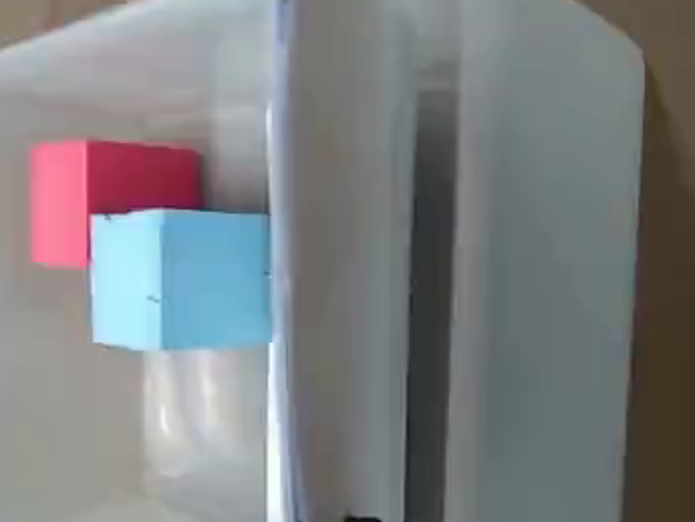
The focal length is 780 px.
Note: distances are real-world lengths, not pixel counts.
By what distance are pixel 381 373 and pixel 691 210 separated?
0.418ft

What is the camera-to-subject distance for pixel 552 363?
20.2cm

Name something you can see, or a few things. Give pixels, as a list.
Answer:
- clear box (548, 295)

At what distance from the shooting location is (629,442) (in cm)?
24.3

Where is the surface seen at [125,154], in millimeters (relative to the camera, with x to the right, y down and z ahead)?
(-105, -51, 383)

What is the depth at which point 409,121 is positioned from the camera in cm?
16.4

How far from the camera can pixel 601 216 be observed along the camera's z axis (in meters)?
0.221

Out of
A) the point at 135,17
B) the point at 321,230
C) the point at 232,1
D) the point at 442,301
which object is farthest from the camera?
the point at 135,17

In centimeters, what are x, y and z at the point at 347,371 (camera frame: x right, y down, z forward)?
(0.0, 1.9, 13.3)

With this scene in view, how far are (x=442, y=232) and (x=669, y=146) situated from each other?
10.1cm

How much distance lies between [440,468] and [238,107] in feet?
0.846

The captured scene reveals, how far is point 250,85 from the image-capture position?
360mm

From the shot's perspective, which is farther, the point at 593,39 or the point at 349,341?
the point at 593,39

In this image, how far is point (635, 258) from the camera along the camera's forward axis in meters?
0.241

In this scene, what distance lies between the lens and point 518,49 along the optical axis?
0.179m

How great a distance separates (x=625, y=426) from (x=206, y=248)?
188 mm

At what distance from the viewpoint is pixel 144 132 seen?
1.470 feet

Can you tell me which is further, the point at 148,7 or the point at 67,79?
the point at 67,79
